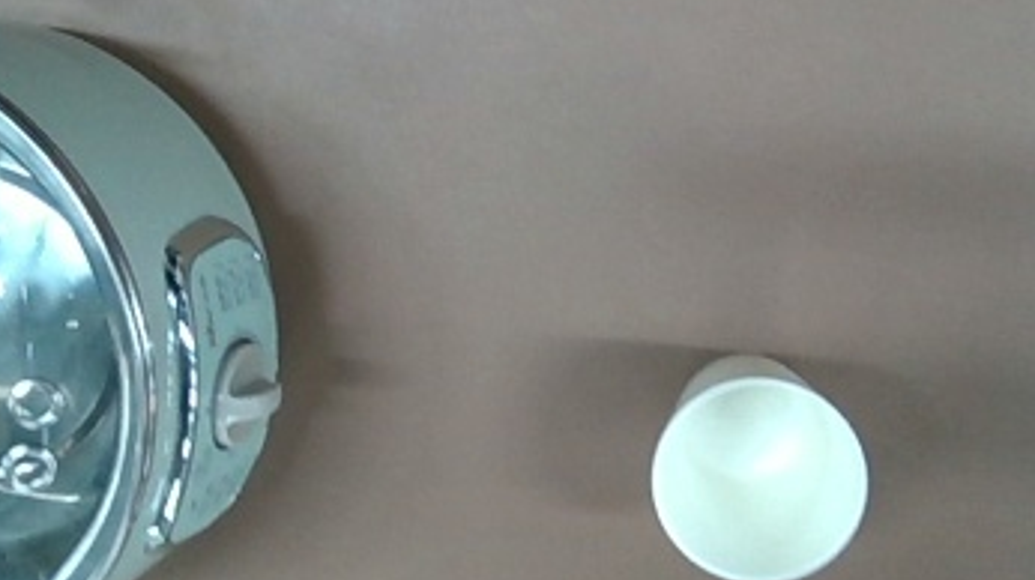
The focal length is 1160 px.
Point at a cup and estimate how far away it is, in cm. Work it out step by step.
Position in the image: (758, 476)
Edge pixels: (664, 428), (857, 524)
Size in pixels = sqrt((857 - 664)^2 + (524 - 428)^2) = 216 px
Physical size: about 7.7 cm
Distance = focal length * physical size / size in pixels = 1160 * 7.7 / 216 = 41.4 cm
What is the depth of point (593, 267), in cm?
50.0
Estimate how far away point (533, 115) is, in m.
0.49
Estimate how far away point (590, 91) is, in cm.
49.0
